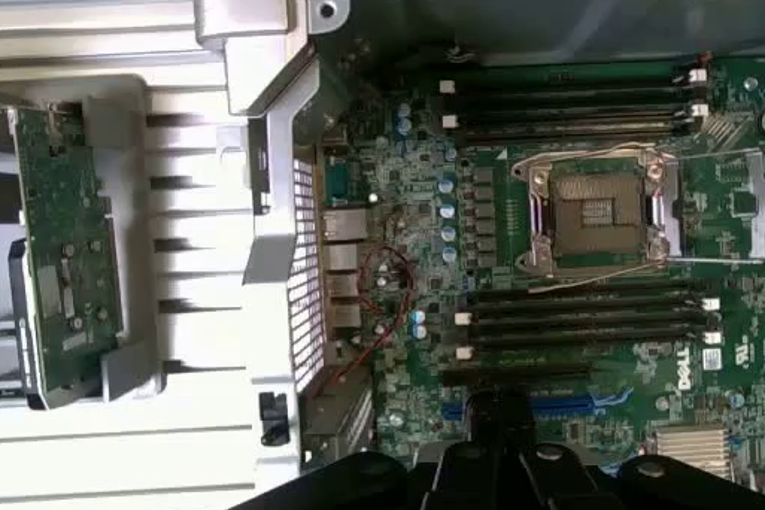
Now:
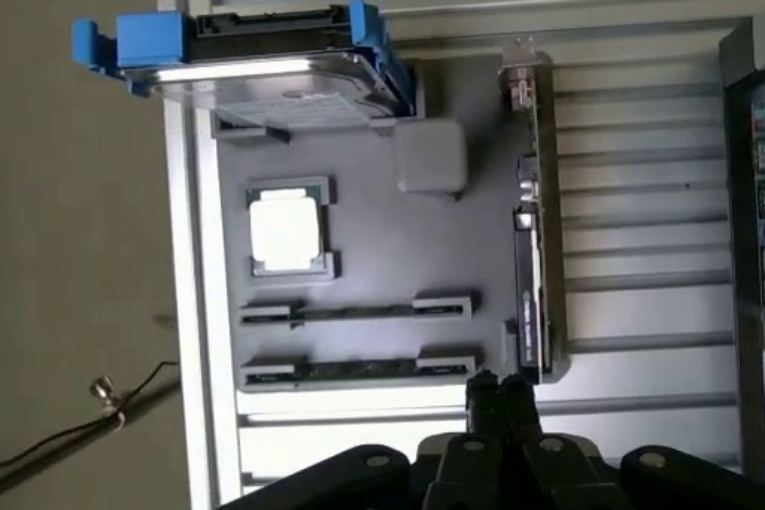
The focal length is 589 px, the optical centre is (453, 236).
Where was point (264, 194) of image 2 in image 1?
out of view
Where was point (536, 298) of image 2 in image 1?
[31, 325]
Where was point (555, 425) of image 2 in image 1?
[151, 445]
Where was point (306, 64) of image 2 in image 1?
out of view
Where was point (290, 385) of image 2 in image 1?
out of view
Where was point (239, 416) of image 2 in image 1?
out of view
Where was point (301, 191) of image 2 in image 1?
out of view
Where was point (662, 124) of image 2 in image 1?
hidden
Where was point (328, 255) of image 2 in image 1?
out of view
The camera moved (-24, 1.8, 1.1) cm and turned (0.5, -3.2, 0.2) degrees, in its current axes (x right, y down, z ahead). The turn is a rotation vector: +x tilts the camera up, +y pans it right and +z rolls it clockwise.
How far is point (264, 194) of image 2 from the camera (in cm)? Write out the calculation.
Match in image 1: out of view, so can't triangulate
Estimated depth ~ 36.3 cm
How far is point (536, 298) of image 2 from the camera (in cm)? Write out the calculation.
Match in image 1: (31, 325)
Lens distortion: small
With the camera's turn undone = (31, 325) rotated by (-0.5, 3.2, -0.2) degrees = (79, 328)
Shift in x = 79 - 536 = -457 px
Pixels from centre = 79 - 453 = -374 px
Depth = (focal length * move right - pixels from centre * move ahead) / shift = (589 * (-24) - (-374) * 1.1) / (-457) = (-14136 - (-411.4)) / (-457) = -13724.6 / (-457) = 30.0 cm
